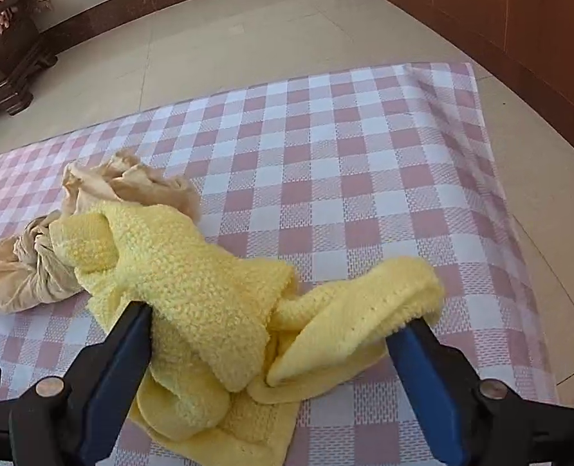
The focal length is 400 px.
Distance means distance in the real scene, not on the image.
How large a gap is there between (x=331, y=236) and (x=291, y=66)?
1.191 metres

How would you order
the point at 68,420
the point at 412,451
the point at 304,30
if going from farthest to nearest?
the point at 304,30, the point at 412,451, the point at 68,420

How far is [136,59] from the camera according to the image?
159.7 cm

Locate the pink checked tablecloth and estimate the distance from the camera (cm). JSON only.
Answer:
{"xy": [362, 160], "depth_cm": 19.0}

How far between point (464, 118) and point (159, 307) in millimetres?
210

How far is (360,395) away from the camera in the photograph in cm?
12.2

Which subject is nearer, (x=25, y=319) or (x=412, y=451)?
(x=412, y=451)

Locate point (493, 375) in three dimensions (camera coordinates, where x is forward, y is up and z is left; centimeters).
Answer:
(11.4, -4.9, -6.9)

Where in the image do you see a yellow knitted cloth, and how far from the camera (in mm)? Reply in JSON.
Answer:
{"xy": [201, 276], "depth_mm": 110}

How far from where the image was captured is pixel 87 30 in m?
1.998

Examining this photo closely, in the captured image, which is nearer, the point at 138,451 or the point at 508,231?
the point at 138,451

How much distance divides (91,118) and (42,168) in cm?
125.6

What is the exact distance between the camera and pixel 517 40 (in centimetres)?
77.6

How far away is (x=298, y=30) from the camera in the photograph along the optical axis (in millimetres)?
1397

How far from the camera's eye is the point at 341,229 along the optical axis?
6.56 inches

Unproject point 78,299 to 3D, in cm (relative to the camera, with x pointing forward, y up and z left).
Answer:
(17.3, -3.4, 10.1)

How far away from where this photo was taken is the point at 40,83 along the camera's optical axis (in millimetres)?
1772

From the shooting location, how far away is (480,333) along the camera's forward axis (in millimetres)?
124

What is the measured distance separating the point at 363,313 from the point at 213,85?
1.300 meters
